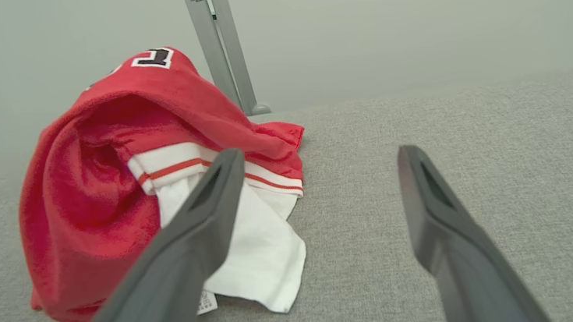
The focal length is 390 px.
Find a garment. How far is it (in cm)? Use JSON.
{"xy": [97, 192], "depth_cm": 17.9}
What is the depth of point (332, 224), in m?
0.269
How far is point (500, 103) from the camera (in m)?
0.379
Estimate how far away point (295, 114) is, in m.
0.444
